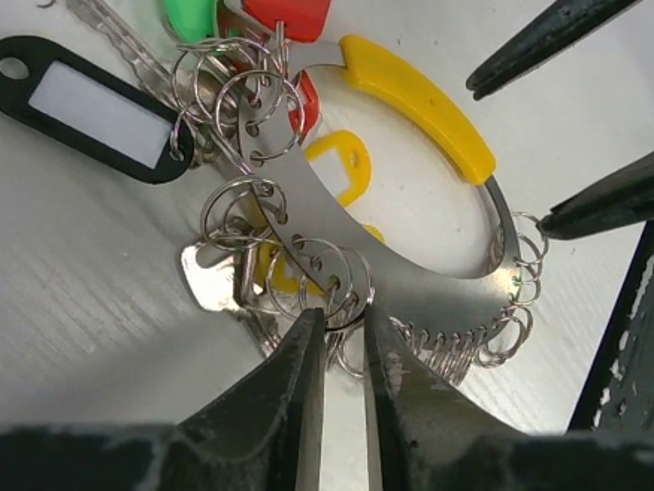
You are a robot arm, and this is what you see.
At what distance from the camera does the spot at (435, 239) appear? I'd estimate 21.1 centimetres.
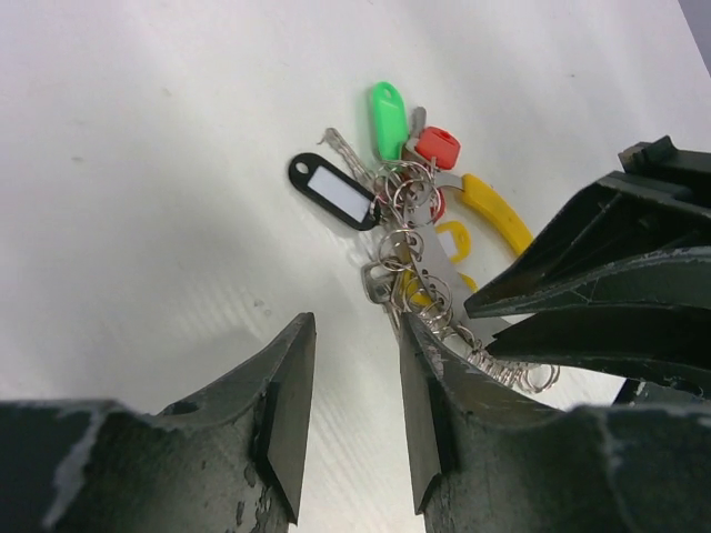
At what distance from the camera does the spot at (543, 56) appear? I'd estimate 33.0 centimetres.
